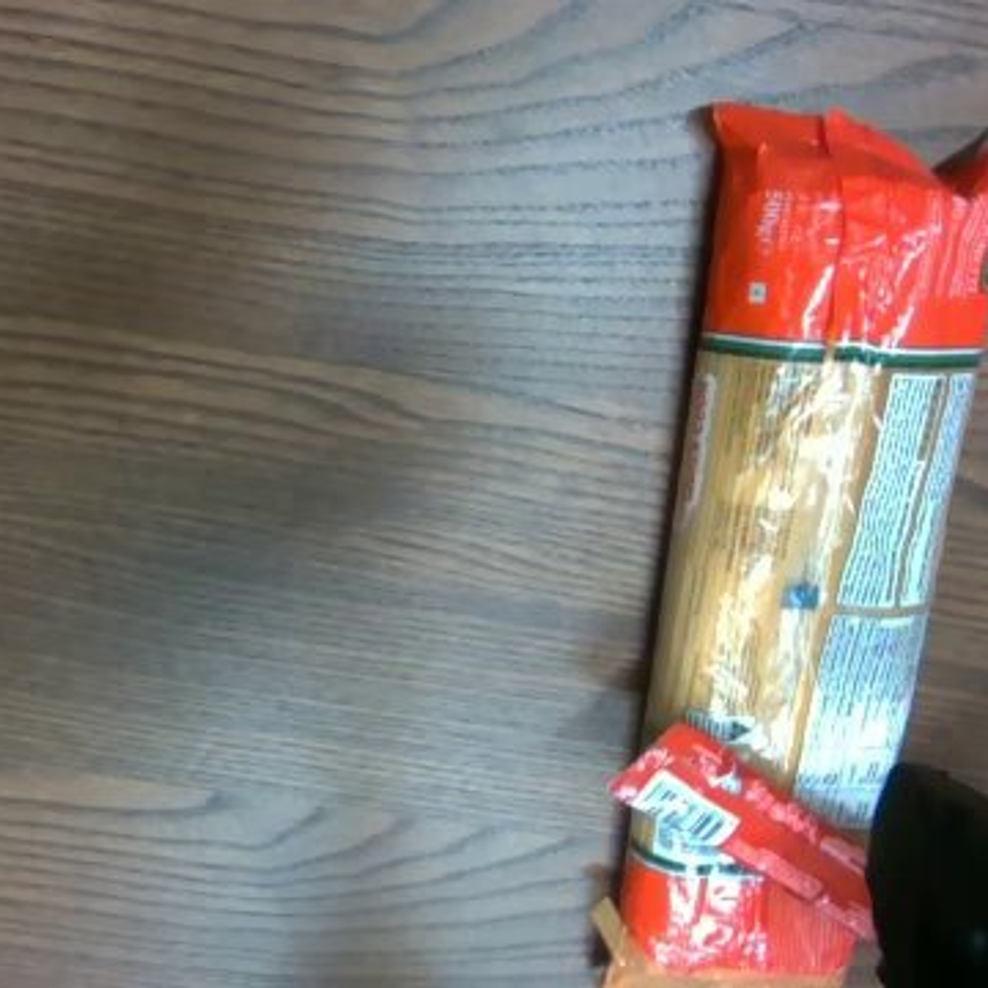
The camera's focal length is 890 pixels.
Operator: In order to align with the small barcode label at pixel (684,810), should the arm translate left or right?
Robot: Relative to the gripper, the small barcode label at pixel (684,810) is on the right.
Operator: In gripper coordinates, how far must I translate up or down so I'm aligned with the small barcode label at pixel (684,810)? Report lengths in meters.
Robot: For the arm to point straight at the small barcode label at pixel (684,810), its up/down shift in gripper coordinates is 0.16 meters down.
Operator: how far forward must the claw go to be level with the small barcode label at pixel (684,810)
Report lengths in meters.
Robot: The forward offset of the small barcode label at pixel (684,810) from the gripper's fingertips along the gripper's pointing direction is 0.15 meters.
